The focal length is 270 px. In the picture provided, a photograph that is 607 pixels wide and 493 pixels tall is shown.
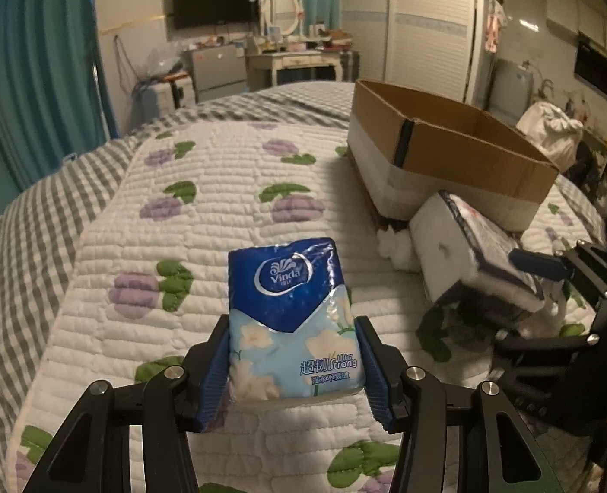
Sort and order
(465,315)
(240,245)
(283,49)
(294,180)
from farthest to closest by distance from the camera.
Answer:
1. (283,49)
2. (294,180)
3. (240,245)
4. (465,315)

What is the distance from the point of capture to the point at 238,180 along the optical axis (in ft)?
0.90

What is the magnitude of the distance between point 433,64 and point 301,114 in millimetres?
2161

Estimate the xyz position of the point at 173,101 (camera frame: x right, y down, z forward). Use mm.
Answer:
(-780, -895, 1318)

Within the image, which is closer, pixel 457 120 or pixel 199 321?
pixel 199 321

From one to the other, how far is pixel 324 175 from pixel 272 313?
0.754 feet

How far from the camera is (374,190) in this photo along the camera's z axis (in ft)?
0.77

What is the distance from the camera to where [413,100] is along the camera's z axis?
0.30m

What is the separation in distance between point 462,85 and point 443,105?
6.814 ft

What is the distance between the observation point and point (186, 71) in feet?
4.25

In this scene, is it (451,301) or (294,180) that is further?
(294,180)

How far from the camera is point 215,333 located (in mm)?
95

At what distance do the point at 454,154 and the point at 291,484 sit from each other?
9.72 inches

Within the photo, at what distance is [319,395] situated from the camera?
8.4cm

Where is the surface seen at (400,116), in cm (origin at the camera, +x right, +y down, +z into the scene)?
(7.2, -9.5, 17.0)

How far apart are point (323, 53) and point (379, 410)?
7.927 feet

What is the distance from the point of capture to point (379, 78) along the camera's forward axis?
2174 mm

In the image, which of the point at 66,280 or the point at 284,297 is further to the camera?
the point at 66,280

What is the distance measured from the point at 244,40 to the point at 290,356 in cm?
238.4

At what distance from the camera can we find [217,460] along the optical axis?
0.11 metres

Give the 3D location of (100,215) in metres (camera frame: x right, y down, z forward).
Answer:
(-0.220, -0.036, 0.226)

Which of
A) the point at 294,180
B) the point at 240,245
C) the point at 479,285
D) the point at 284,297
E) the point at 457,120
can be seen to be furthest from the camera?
the point at 457,120

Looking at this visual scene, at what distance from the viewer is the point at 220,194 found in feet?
0.85
